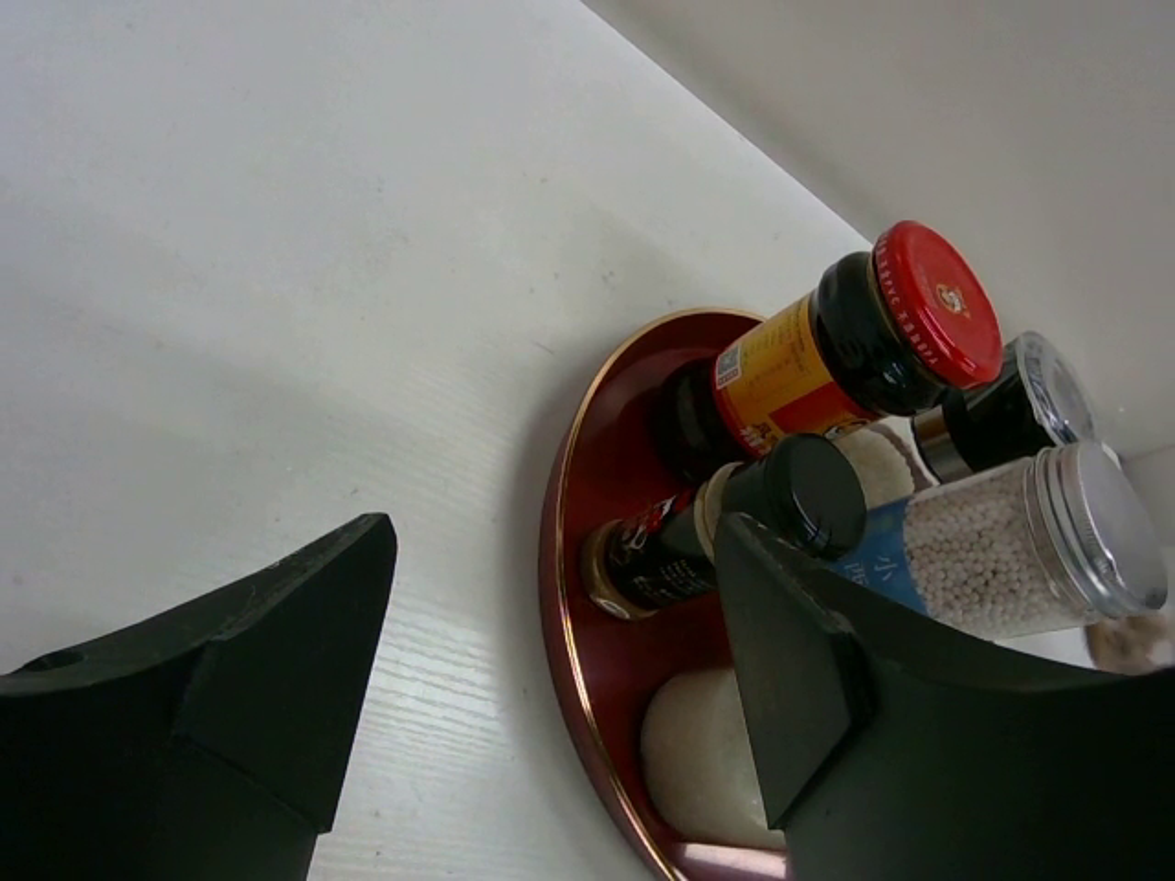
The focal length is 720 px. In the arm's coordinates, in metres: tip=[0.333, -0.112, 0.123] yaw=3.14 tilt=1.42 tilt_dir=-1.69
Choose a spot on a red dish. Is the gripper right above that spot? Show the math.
Red dish: pixel (610, 661)
Spot straight below the gripper: (353, 638)
Offset right in the image ≈ 0.100 m
Offset up in the image ≈ 0.004 m
Image right, in the arm's axes = (cos(yaw), sin(yaw)) = (cos(3.14), sin(3.14)) = (-1.000, 0.002)
Image up, in the arm's axes = (-sin(yaw), cos(yaw)) = (-0.002, -1.000)
Move = offset right × image right + offset up × image up = 0.100 × (-1.000, 0.002) + 0.004 × (-0.002, -1.000) = (-0.100, -0.004) m
Goal = tip + move = (0.333, -0.112) + (-0.100, -0.004) = (0.233, -0.116) m
Distance to move = √((-0.100)² + (-0.004)²) = 0.100 m
Lined up (within 0.02 m)? 0.100 ≥ 0.02, so no
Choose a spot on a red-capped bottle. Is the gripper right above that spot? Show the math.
Red-capped bottle: pixel (895, 329)
Spot straight below the gripper: (353, 638)
Offset right in the image ≈ 0.122 m
Offset up in the image ≈ 0.093 m
Image right, in the arm's axes = (cos(yaw), sin(yaw)) = (cos(3.14), sin(3.14)) = (-1.000, 0.002)
Image up, in the arm's axes = (-sin(yaw), cos(yaw)) = (-0.002, -1.000)
Move = offset right × image right + offset up × image up = 0.122 × (-1.000, 0.002) + 0.093 × (-0.002, -1.000) = (-0.122, -0.093) m
Goal = tip + move = (0.333, -0.112) + (-0.122, -0.093) = (0.211, -0.205) m
Distance to move = √((-0.122)² + (-0.093)²) = 0.153 m
Lined up (within 0.02 m)? 0.153 ≥ 0.02, so no
